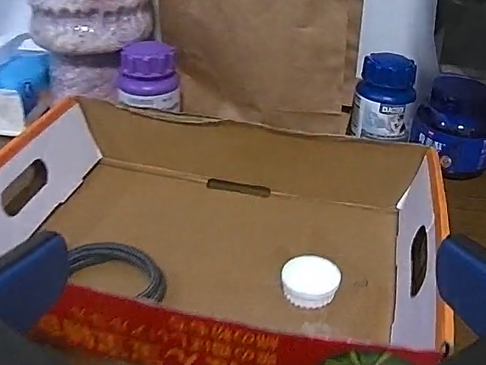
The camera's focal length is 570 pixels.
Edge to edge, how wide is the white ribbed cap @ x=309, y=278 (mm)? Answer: Roughly 41 mm.
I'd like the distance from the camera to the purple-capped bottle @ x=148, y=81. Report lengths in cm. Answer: Roughly 53.8 cm.
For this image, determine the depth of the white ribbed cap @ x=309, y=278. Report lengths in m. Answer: Roughly 0.381 m.
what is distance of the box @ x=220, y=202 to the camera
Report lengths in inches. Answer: Roughly 19.2 in.
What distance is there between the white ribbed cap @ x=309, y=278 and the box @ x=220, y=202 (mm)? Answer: Roughly 131 mm.
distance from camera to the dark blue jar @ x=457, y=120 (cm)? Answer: Roughly 52.9 cm.
